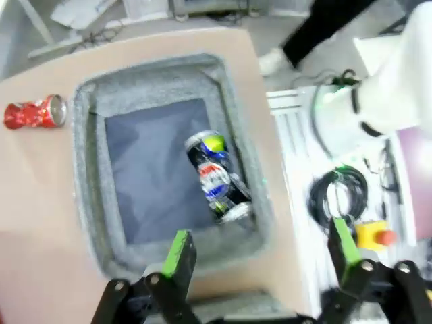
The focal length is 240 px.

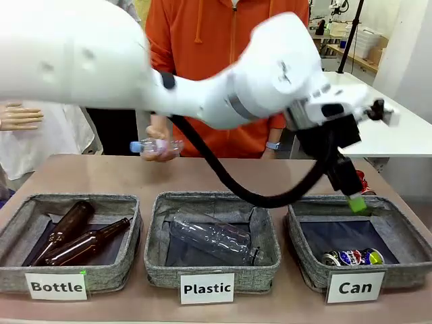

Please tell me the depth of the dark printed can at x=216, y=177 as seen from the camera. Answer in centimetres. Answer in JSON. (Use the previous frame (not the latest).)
{"value_cm": 32.0}

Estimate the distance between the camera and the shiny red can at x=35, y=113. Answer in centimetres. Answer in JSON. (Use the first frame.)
{"value_cm": 32.3}

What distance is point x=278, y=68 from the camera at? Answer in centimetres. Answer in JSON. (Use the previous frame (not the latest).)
{"value_cm": 133.6}

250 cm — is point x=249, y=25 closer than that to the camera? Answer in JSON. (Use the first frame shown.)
{"value": true}

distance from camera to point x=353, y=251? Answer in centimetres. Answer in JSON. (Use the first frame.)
{"value_cm": 9.5}

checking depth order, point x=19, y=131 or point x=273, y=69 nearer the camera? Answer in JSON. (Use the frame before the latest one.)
{"value": "point x=19, y=131"}

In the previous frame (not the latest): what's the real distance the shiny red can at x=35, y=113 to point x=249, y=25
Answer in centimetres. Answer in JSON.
{"value_cm": 150.2}

